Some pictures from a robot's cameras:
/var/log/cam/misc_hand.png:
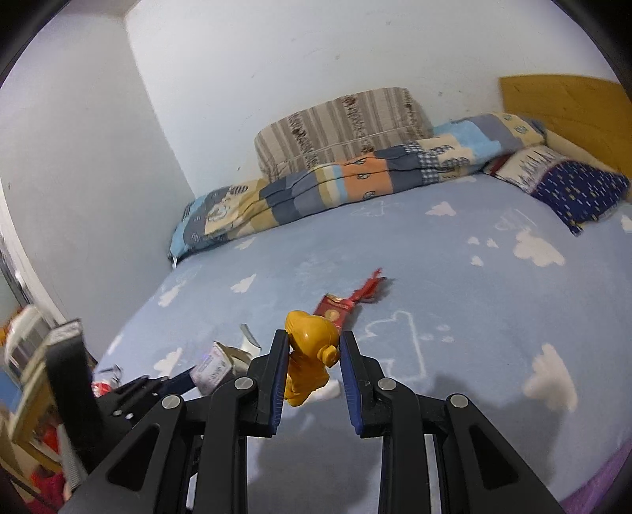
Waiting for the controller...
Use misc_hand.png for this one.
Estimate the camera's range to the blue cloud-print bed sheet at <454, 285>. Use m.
approximately 0.367 m
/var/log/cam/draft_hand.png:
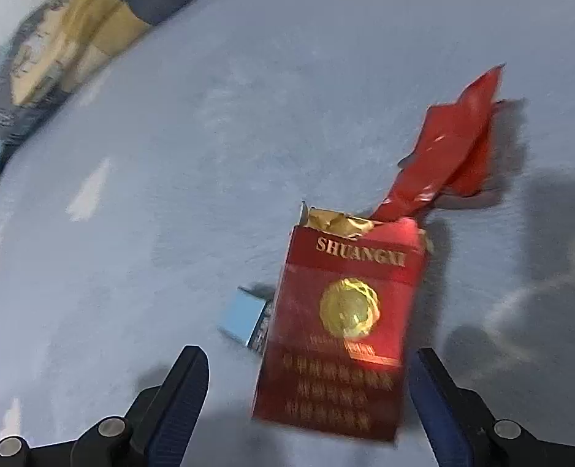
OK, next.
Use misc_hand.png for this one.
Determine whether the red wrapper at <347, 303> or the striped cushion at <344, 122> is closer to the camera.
the red wrapper
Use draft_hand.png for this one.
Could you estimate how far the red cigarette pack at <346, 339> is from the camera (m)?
approximately 0.130 m
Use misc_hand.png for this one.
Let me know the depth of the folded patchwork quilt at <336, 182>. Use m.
approximately 0.837 m
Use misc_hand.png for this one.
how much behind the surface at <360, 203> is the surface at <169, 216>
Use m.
approximately 0.288 m
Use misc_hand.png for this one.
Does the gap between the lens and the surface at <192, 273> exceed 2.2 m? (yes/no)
no
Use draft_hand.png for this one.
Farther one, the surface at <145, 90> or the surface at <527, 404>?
the surface at <145, 90>
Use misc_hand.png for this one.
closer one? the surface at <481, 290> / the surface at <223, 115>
the surface at <481, 290>
